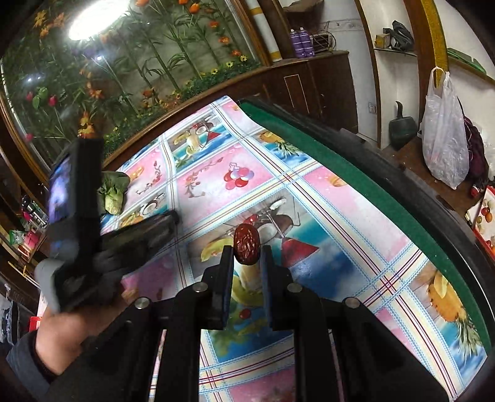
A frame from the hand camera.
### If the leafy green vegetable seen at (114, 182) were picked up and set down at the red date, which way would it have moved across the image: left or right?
Right.

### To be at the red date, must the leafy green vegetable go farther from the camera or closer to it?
Closer.

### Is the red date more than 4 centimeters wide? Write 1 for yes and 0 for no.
0

